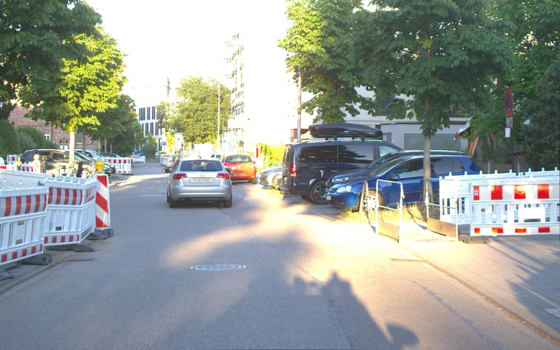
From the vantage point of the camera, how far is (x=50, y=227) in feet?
47.8

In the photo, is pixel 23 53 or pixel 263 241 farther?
pixel 23 53

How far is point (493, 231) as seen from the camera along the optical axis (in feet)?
58.0

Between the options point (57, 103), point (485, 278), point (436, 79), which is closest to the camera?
point (485, 278)

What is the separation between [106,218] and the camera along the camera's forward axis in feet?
63.9

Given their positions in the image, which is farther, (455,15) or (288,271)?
(455,15)

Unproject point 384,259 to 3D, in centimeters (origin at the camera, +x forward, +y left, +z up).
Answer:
(1530, -163, -134)

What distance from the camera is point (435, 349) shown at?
8.12 meters

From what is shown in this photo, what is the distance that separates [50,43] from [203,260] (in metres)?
7.92

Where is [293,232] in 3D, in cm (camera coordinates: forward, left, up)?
(1997, -31, -120)

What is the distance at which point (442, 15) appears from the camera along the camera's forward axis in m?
22.3

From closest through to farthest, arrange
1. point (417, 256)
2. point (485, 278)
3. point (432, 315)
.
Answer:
point (432, 315), point (485, 278), point (417, 256)

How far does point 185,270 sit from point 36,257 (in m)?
2.24

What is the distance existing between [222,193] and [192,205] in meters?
1.54

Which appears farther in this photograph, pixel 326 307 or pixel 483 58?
pixel 483 58

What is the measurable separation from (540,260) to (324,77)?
21.6m

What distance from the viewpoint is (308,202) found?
30.6 m

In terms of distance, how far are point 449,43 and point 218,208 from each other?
7783 mm

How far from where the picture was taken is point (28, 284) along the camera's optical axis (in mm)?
12377

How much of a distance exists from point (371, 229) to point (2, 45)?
27.9 feet

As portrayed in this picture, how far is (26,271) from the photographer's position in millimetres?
13367

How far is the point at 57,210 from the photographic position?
14938mm

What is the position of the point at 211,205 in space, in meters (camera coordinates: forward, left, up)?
(28.04, 1.86, -0.94)
